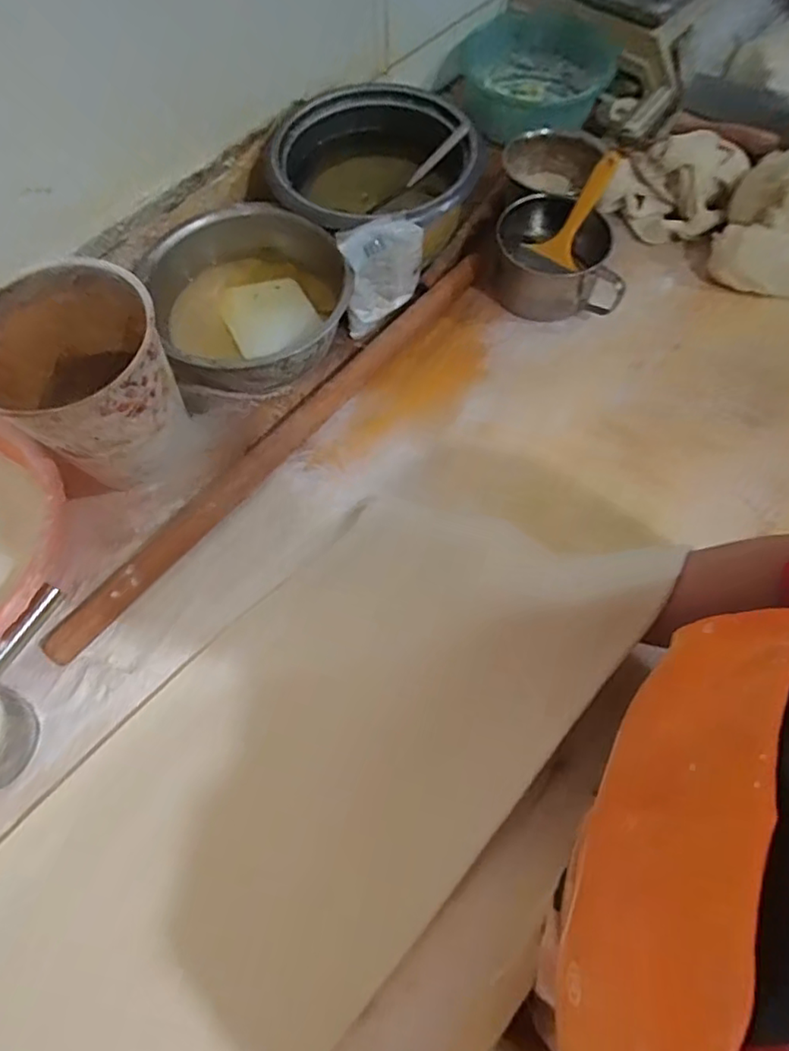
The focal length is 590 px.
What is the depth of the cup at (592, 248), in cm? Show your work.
Opposite edges: (485, 281), (623, 281)
Physical span: about 17.3 cm
Apparent span = 623 - 485 = 138 px
Depth = focal length * physical span / apparent span = 590 * 17.3 / 138 = 74.0 cm
